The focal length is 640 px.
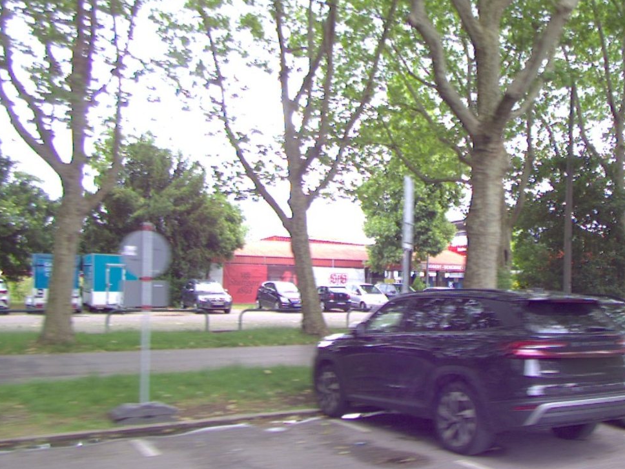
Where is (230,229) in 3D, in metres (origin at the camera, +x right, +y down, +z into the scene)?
(-4.97, -0.24, 40.29)

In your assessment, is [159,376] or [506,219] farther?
[506,219]

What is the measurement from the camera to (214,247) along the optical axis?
38571 millimetres

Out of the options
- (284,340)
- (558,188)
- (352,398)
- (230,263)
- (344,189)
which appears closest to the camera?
(352,398)

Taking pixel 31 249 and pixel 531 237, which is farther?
pixel 31 249

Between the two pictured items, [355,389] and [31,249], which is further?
[31,249]

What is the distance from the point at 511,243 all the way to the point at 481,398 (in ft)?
70.5

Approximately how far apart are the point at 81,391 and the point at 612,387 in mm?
7410

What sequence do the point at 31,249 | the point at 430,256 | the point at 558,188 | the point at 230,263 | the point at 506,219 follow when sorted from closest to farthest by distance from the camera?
the point at 506,219 → the point at 558,188 → the point at 31,249 → the point at 230,263 → the point at 430,256

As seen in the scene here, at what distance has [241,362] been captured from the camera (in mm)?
12051

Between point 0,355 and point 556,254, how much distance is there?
802 inches

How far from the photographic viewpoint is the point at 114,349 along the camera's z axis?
47.7 ft

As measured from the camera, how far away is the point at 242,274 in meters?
41.9

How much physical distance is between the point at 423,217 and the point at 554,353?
36602 millimetres

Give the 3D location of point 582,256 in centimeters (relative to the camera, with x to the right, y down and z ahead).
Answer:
(1030, 80, 2337)

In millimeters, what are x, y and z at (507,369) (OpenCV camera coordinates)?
(1813, 1199, 5682)

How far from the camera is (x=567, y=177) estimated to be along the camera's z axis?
23.5 meters

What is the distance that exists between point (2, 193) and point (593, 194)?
1070 inches

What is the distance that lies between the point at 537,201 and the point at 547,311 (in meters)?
19.2

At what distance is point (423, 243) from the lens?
139 feet

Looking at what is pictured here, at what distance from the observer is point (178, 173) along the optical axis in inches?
1496

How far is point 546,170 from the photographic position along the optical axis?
2646cm

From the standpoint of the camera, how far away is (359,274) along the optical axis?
1799 inches
